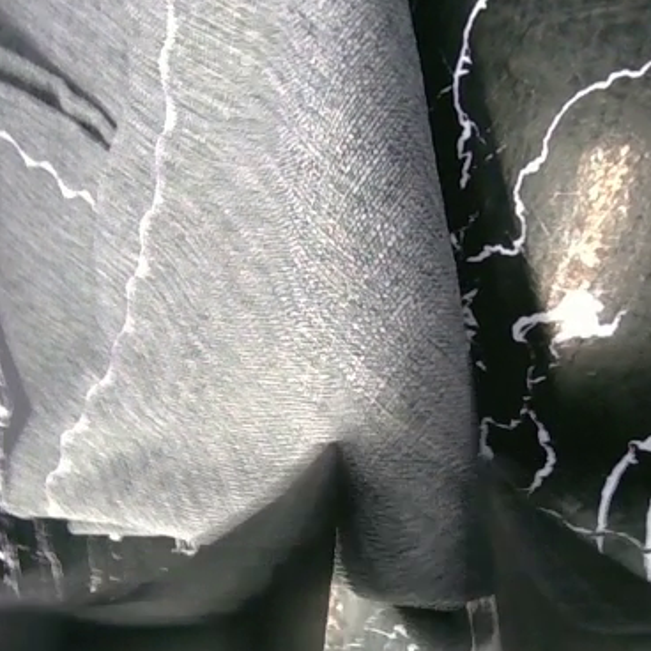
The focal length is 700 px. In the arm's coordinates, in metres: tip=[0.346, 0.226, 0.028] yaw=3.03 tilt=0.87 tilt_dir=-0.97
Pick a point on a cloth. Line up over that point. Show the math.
Cloth: pixel (181, 133)
Spot straight below the gripper: (405, 465)
Offset right in the picture ≈ -0.065 m
Offset up in the picture ≈ 0.071 m
Picture right, in the arm's axes = (cos(yaw), sin(yaw)) = (cos(3.03), sin(3.03)) = (-0.994, 0.111)
Picture up, in the arm's axes = (-sin(yaw), cos(yaw)) = (-0.111, -0.994)
Move = offset right × picture right + offset up × picture up = -0.065 × (-0.994, 0.111) + 0.071 × (-0.111, -0.994) = (0.057, -0.078) m
New position = tip + move = (0.346, 0.226) + (0.057, -0.078) = (0.403, 0.148) m
Distance to move = √(0.057² + (-0.078)²) = 0.097 m
Already lined up (within 0.02 m)? 0.097 ≥ 0.02, so no
